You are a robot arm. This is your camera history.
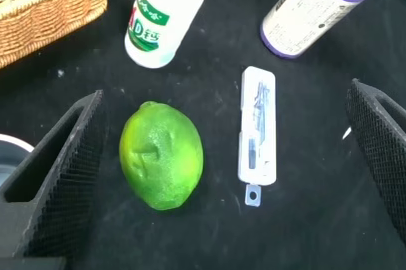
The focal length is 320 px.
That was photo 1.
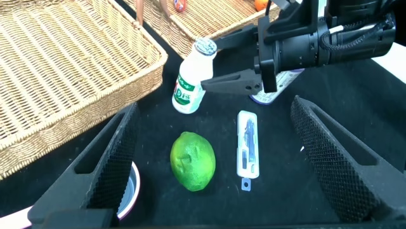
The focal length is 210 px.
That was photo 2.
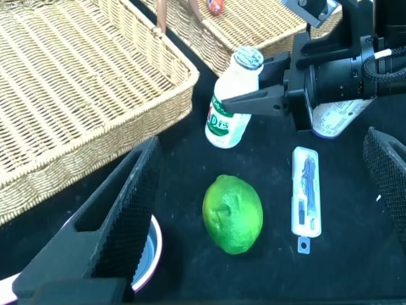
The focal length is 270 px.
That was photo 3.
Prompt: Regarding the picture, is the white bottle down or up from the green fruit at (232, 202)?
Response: Up.

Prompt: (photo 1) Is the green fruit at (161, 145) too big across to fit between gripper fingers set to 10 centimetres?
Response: No.

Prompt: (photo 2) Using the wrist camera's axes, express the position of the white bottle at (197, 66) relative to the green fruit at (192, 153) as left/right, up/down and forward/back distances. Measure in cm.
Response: 0.6 centimetres to the right, 11.8 centimetres up, 0.4 centimetres forward.

